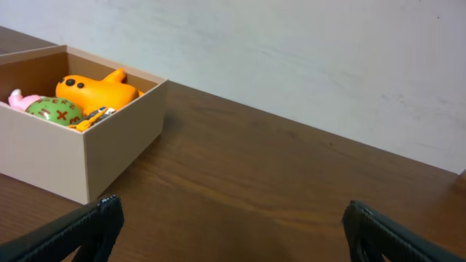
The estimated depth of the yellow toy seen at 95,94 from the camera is 0.335m.
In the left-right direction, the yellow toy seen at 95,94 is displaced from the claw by 0.195m to the left.
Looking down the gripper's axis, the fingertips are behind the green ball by 0.186m.
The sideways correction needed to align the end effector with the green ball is 0.207m to the left.
